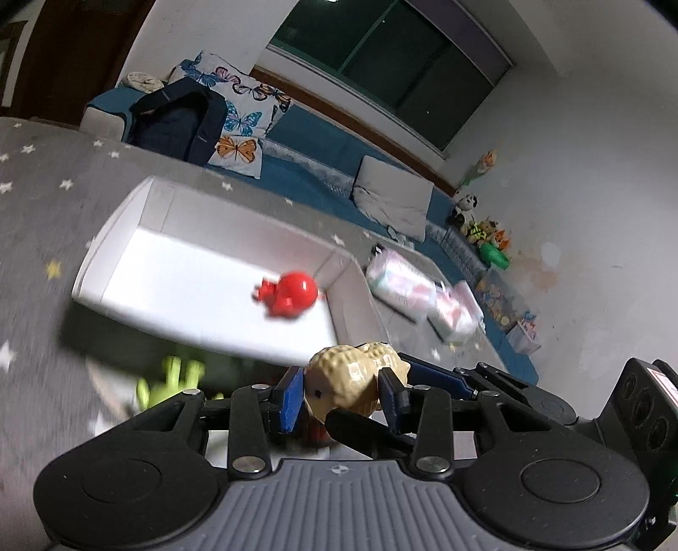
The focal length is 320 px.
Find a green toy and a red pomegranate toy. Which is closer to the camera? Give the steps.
Green toy: at (170, 382), depth ≈ 18.8 cm
Red pomegranate toy: at (293, 295), depth ≈ 33.8 cm
Depths: 18.8 < 33.8
Closer to the camera: green toy
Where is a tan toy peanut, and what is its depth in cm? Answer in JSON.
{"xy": [348, 382], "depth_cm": 14.6}
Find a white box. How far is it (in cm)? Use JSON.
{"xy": [127, 208], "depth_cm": 23.5}
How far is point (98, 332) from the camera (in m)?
0.172
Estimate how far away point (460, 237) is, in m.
2.326
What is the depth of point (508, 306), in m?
1.842
